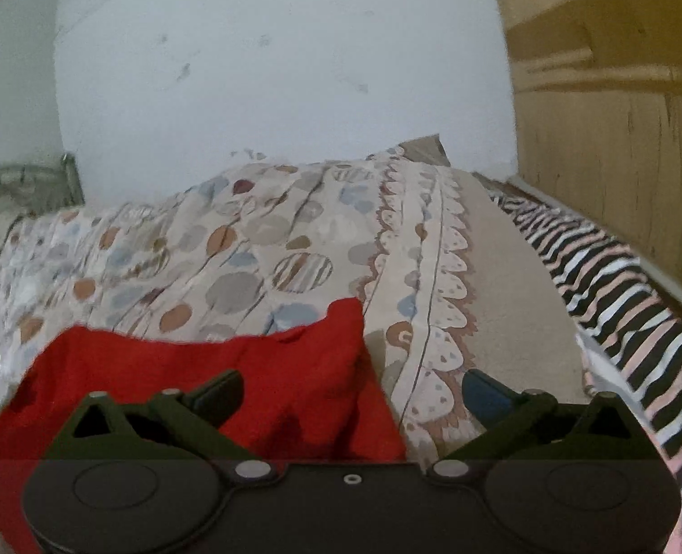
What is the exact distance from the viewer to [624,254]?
344mm

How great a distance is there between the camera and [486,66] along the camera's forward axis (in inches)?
42.49

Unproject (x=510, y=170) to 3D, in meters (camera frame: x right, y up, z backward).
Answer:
(0.710, 0.457, -1.255)

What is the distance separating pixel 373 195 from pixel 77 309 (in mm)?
556

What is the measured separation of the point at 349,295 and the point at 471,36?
129.5cm

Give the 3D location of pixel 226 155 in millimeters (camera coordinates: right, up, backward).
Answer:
(-517, 552, -1398)

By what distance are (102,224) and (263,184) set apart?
39.5 centimetres

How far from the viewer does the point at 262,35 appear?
1141mm

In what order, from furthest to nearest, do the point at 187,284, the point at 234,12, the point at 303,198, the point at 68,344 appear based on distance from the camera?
1. the point at 234,12
2. the point at 303,198
3. the point at 187,284
4. the point at 68,344

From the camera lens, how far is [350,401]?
0.189 meters

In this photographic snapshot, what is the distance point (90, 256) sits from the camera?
56.6 cm

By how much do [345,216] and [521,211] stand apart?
0.390 m

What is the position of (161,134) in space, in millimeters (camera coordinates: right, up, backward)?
(-878, 698, -1376)

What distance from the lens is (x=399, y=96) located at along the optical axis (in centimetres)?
120.5

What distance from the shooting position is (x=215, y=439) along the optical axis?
6.7cm

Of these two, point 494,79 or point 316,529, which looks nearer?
point 316,529

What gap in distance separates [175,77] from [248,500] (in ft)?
5.648

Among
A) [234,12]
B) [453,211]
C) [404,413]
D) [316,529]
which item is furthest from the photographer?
[234,12]

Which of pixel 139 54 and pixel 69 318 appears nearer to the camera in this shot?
pixel 69 318

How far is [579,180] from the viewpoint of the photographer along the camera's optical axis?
75.3 cm

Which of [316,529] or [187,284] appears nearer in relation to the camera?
[316,529]

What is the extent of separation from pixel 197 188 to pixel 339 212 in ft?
1.047

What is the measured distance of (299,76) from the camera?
47.81 inches
